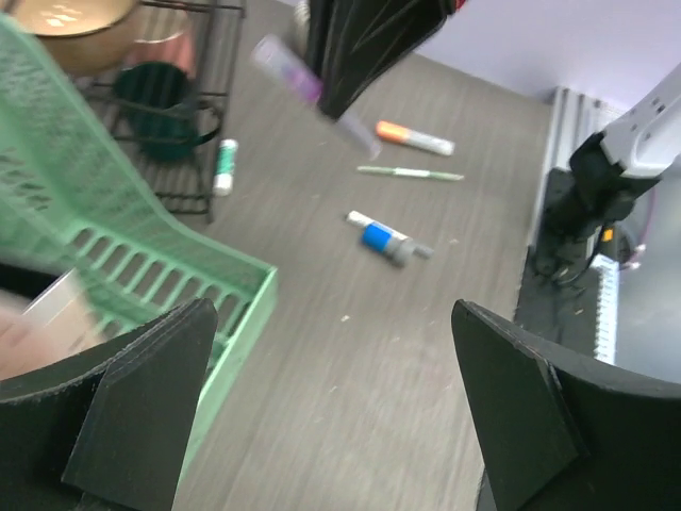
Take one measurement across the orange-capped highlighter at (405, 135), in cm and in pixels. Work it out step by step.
True size ≈ 11.8 cm
Endpoints: (375, 127), (452, 149)
Size in the image = √((452 - 375)² + (149 - 127)²) = 80 px
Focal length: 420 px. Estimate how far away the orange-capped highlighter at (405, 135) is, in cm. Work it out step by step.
Distance from the camera = focal length × true size / size in the image = 420 × 11.8 / 80 = 62.0 cm
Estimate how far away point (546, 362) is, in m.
0.09
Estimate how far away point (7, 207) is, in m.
0.29
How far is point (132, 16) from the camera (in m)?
0.38
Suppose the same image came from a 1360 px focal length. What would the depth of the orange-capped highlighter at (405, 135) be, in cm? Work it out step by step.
Distance from the camera = focal length × true size / size in the image = 1360 × 11.8 / 80 = 200.6 cm
